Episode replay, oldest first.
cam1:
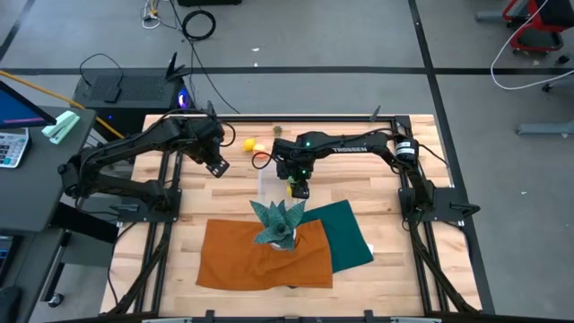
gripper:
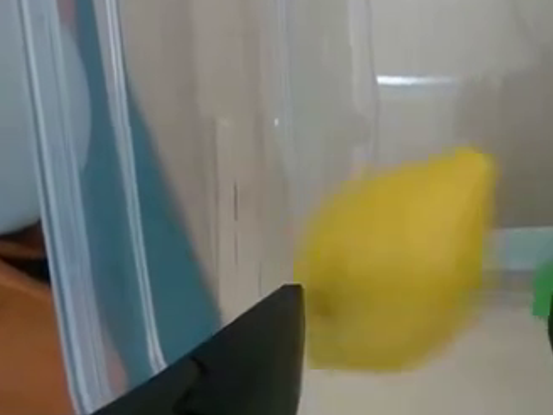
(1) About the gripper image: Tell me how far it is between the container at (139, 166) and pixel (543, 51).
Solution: 12.9 cm
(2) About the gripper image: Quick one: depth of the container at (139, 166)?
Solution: 19.0 cm
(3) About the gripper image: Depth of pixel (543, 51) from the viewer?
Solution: 13.7 cm
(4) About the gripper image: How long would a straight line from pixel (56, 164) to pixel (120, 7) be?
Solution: 5.4 cm
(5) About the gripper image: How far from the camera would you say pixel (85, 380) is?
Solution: 20.0 cm
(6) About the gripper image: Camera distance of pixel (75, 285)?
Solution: 19.8 cm
